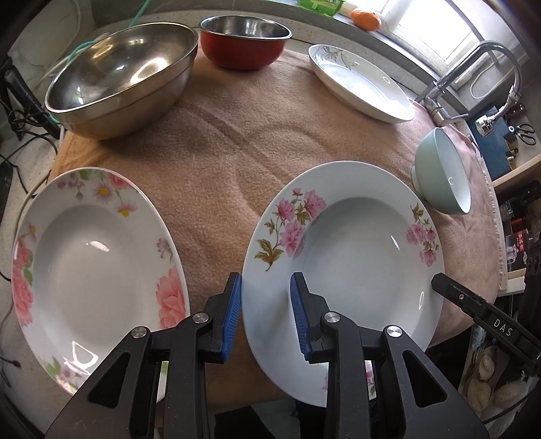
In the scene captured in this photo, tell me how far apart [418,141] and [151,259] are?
1.216 feet

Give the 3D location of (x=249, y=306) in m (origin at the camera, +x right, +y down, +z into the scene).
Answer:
(-0.010, 0.047, 0.113)

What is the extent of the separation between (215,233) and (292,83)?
0.652 feet

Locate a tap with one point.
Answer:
(463, 65)

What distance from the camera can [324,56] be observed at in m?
0.240

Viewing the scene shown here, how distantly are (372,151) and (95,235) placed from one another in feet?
0.918

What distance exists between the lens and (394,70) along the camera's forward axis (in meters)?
0.347

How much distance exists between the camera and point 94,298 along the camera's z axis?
111 millimetres

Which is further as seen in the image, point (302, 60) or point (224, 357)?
point (302, 60)

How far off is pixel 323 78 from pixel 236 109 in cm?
11.9

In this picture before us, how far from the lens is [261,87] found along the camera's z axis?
19.5 cm

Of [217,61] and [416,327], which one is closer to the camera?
[416,327]

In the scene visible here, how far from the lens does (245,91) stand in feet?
0.617

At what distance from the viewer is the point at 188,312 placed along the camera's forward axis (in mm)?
101

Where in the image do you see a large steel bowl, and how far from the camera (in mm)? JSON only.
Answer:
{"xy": [121, 74], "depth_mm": 126}

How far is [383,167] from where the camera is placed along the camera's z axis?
202 mm

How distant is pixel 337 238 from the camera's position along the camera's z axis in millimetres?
158

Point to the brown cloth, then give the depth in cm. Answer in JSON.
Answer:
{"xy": [253, 135], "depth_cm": 17.4}

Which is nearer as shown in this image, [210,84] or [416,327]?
[416,327]

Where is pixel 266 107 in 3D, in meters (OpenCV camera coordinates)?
(0.000, -0.118, 0.186)

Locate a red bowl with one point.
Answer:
(243, 44)
